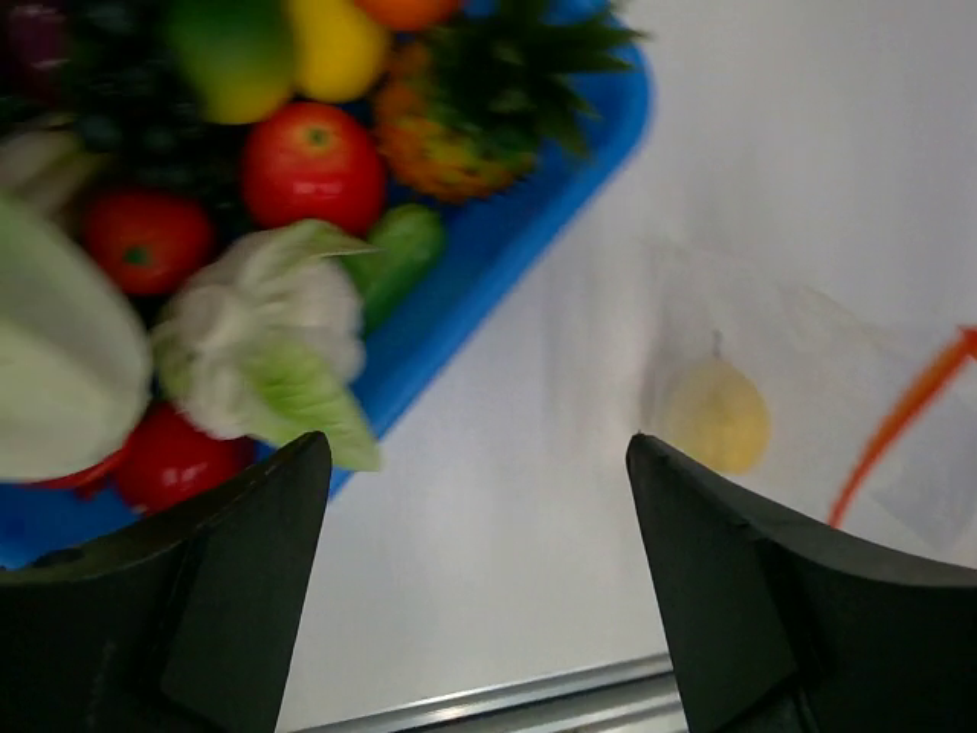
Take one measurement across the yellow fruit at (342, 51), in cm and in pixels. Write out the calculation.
Real size ≈ 5.2 cm
Edge pixels: (296, 51), (388, 51)
Size in the image = 388 − 296 = 92 px
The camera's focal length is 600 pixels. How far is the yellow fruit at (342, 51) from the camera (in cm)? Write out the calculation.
Distance = focal length × real size / size in the image = 600 × 5.2 / 92 = 33.9 cm
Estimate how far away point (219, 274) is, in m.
0.299
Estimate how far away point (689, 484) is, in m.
0.109
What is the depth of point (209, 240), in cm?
33.1
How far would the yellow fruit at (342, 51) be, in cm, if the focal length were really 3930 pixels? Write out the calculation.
Distance = focal length × real size / size in the image = 3930 × 5.2 / 92 = 222.1 cm
